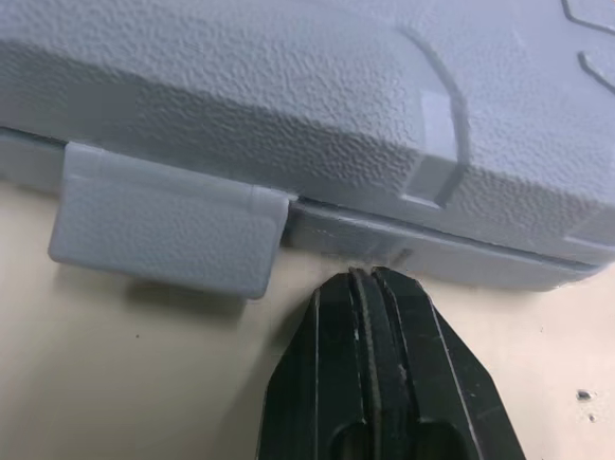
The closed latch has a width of 1.9 cm.
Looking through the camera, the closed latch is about 7.0 cm away.
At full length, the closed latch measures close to 3.6 cm.
